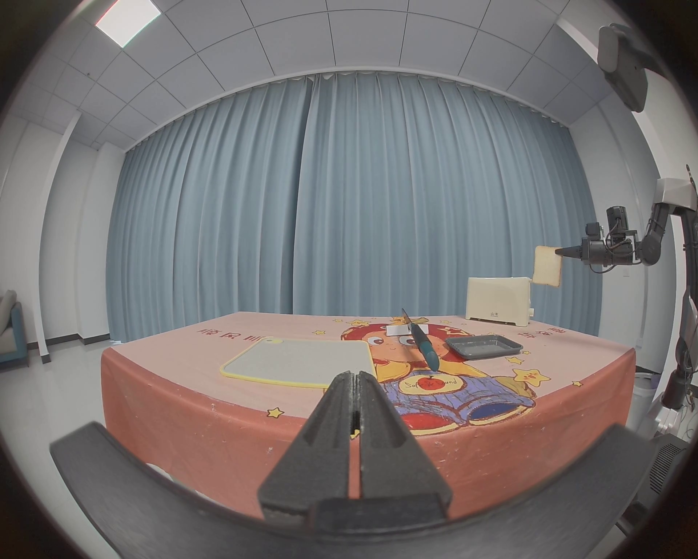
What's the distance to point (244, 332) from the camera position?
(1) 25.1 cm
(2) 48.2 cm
2
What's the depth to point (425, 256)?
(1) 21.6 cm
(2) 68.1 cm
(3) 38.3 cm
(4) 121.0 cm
4
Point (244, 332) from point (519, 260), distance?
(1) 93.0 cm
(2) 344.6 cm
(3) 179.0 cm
3
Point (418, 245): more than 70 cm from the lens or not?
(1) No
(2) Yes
2
